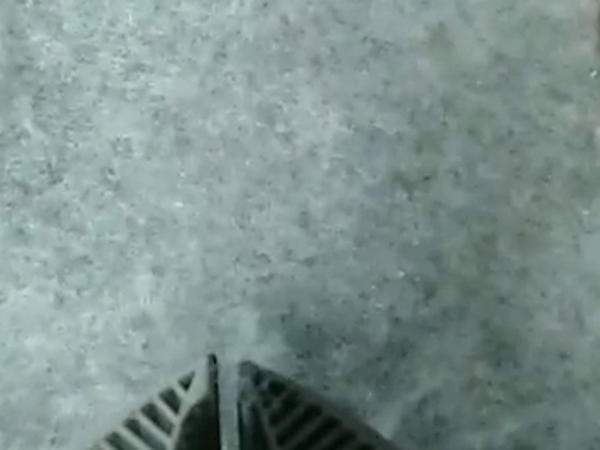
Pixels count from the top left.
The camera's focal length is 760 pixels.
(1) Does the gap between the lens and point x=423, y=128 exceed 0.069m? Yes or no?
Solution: Yes
